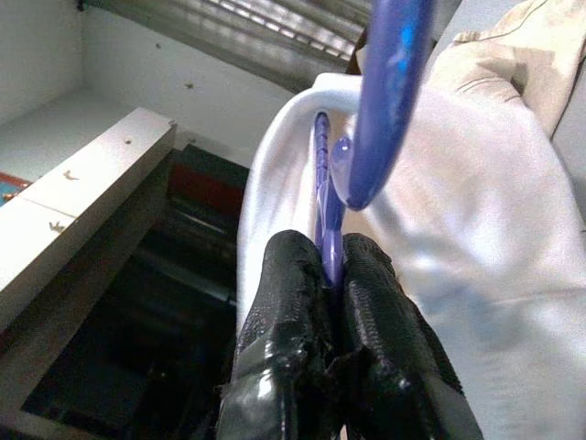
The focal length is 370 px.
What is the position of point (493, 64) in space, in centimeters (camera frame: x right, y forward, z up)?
(18.0, 32.8, 13.5)

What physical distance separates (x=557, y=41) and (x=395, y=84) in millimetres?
336

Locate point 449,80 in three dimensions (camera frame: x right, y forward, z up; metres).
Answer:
(0.151, 0.357, 0.131)

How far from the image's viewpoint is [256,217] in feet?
0.46

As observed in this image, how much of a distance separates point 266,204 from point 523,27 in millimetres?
366

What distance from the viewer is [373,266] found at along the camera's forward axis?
0.250 feet

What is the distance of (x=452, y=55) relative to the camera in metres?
0.39

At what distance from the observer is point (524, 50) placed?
336 mm

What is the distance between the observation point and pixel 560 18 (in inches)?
12.10

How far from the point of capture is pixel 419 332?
2.49 inches

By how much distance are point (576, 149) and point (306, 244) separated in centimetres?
24.5

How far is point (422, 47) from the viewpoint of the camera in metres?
0.06

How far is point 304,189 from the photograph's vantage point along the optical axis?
13.4cm

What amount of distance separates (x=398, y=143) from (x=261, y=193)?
0.268ft

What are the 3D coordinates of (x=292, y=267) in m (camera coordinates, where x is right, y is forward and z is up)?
(0.000, 0.073, -0.010)

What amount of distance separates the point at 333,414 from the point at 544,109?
0.32 metres

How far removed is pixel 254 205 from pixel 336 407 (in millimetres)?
90

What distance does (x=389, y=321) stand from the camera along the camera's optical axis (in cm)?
6.3
